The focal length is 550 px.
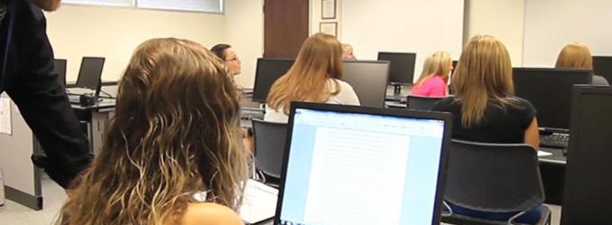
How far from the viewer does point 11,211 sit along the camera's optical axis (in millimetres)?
3501

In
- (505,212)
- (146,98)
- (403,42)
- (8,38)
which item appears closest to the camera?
(146,98)

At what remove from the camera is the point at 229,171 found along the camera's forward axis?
920 mm

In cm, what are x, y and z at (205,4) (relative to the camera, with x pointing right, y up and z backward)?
(-158, 169, -842)

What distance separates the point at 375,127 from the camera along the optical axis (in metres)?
1.16

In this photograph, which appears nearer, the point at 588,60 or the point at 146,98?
the point at 146,98

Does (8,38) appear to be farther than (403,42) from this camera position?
No

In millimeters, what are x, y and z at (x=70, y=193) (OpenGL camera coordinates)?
(-417, -145, -938)

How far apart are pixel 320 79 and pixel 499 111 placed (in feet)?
2.74

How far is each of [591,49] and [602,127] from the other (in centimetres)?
547

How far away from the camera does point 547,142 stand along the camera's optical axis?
9.94ft

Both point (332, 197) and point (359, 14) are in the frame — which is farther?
point (359, 14)

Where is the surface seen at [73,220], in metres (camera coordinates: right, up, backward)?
(-0.38, -0.18, -0.87)

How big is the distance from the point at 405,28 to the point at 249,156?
6.10m

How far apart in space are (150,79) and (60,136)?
55 cm

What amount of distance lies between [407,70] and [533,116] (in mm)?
4044

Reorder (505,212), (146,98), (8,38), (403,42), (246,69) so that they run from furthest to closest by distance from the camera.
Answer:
(246,69), (403,42), (505,212), (8,38), (146,98)

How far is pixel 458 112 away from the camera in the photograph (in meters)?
2.54

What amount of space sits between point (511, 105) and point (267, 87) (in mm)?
1892

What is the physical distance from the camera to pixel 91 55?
6.80 meters

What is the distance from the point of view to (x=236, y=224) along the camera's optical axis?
0.81 m

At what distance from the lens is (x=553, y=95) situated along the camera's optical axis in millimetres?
3022

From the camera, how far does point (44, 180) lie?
13.9 feet
